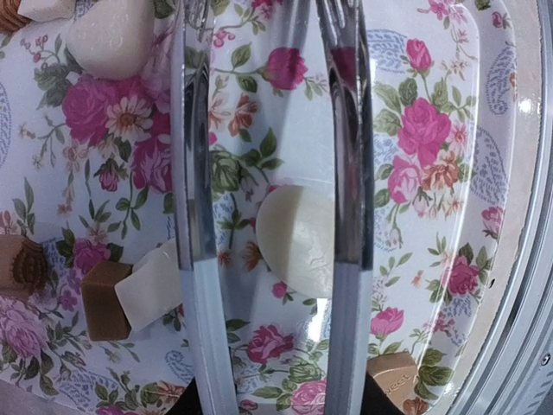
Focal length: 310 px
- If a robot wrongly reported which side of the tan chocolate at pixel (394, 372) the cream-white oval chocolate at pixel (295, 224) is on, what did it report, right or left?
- right
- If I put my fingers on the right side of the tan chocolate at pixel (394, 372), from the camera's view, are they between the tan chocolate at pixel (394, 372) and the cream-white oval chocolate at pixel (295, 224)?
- no
